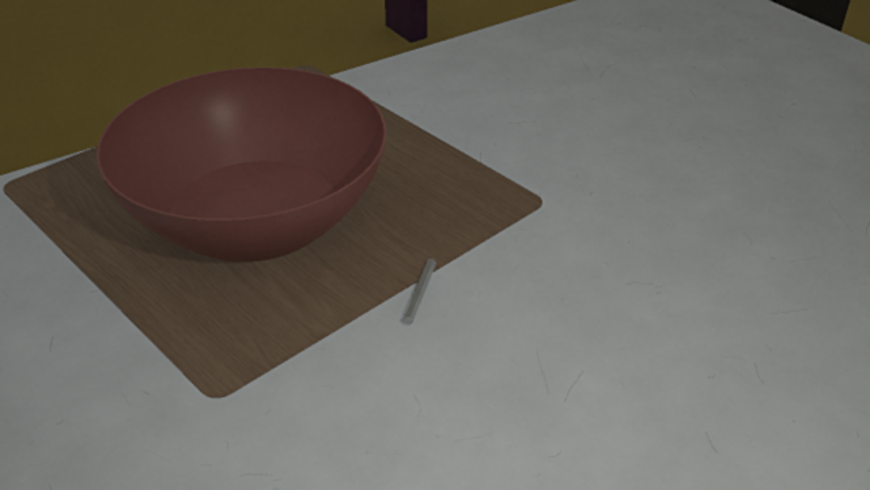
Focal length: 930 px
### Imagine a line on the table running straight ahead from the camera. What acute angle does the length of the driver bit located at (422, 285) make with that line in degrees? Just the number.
14

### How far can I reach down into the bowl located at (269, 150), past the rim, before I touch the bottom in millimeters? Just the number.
80

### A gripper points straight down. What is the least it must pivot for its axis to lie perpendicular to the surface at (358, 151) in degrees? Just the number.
56

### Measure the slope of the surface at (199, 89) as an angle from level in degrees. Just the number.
74

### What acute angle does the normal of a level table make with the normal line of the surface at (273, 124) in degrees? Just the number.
54

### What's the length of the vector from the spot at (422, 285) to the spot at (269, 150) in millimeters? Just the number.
253

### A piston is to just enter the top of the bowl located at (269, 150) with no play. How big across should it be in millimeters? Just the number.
251

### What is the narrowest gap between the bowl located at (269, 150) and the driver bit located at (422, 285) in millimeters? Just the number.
81

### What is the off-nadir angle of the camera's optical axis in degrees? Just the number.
51

